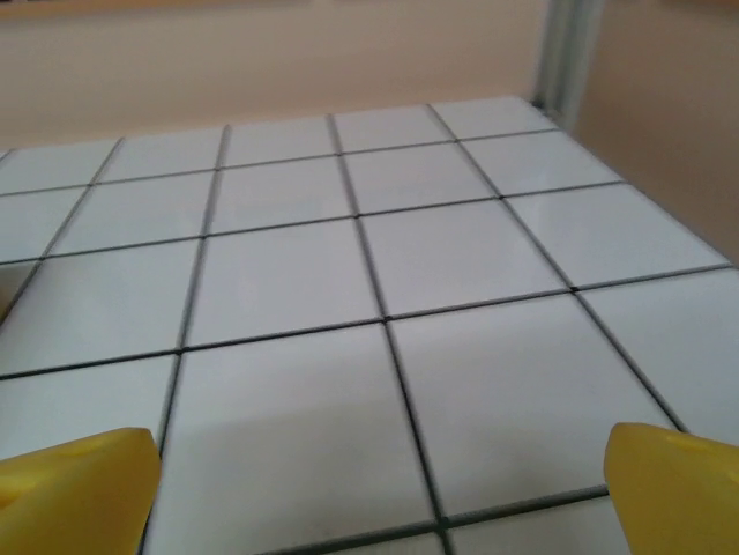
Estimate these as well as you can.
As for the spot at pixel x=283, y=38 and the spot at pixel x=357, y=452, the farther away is the spot at pixel x=283, y=38.
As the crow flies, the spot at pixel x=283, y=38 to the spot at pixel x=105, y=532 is 0.46 m.
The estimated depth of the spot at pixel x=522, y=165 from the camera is 0.35 m.
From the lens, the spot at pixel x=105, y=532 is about 0.08 m away.
